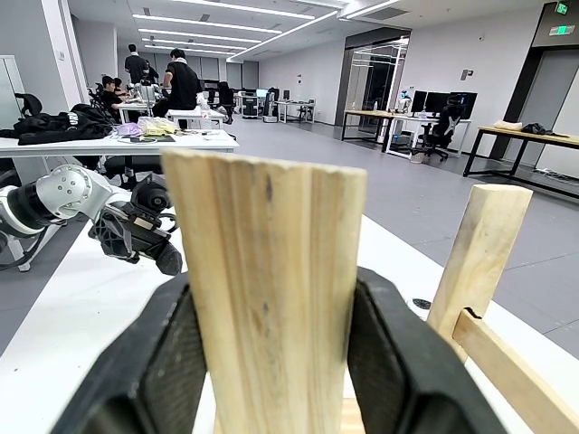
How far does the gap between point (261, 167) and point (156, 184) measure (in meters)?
0.308

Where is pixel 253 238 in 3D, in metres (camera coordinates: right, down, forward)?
(-0.007, -0.001, 0.063)

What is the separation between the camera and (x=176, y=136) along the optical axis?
1657 mm

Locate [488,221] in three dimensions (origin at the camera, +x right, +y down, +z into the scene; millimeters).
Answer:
(144, -15, 193)

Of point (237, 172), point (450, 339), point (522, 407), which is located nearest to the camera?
point (237, 172)

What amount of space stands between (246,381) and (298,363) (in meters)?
0.016

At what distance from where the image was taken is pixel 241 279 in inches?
2.65

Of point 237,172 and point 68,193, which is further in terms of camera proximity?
point 68,193

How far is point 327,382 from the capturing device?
0.269ft

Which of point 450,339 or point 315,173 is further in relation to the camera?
point 450,339

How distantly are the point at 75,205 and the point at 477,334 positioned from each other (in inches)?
18.28

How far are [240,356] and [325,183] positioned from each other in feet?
0.171

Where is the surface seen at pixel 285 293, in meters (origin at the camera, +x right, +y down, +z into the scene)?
(0.000, 0.013, 0.069)

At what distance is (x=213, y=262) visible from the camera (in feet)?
0.218

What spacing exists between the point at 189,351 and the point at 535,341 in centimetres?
48.8

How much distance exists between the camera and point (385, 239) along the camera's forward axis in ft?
1.997

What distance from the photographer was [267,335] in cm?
7.3

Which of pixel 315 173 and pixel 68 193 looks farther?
pixel 68 193

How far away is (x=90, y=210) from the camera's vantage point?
0.371 meters

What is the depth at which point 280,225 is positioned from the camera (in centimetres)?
6.3

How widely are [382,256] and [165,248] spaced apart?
15.83 inches

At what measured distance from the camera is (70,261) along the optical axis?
493 mm

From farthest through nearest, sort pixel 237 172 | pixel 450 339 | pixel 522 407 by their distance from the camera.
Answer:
pixel 450 339, pixel 522 407, pixel 237 172
